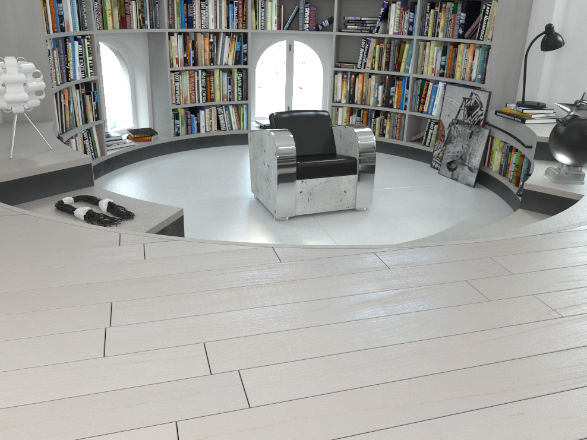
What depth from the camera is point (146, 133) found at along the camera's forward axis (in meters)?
5.41

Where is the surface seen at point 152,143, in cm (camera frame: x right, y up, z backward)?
(-147, 80, -545)

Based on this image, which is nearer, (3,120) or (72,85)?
(3,120)

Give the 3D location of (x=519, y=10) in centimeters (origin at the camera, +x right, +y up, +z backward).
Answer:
(199, 184, -457)

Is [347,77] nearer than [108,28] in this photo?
No

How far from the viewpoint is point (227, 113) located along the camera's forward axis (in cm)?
595

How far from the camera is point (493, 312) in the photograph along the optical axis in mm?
1543

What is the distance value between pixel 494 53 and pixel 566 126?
171cm

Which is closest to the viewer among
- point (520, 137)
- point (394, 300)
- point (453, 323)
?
point (453, 323)

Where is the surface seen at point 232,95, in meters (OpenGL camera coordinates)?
(-0.69, 1.40, -5.89)

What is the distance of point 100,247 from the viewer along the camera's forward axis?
6.13 ft

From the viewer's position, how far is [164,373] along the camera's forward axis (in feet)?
4.10

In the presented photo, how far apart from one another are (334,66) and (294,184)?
250 centimetres

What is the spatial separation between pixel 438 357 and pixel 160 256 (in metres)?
0.98

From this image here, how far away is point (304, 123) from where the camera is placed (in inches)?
170

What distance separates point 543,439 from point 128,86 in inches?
631

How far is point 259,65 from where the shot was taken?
30.1m

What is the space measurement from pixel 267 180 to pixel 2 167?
1.86 meters

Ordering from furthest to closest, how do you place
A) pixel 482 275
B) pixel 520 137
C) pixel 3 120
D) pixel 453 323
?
1. pixel 520 137
2. pixel 3 120
3. pixel 482 275
4. pixel 453 323

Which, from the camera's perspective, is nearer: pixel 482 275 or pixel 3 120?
pixel 482 275

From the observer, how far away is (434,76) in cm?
529

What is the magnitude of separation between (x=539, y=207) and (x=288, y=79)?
3822 mm

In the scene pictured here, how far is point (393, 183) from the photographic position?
493 cm
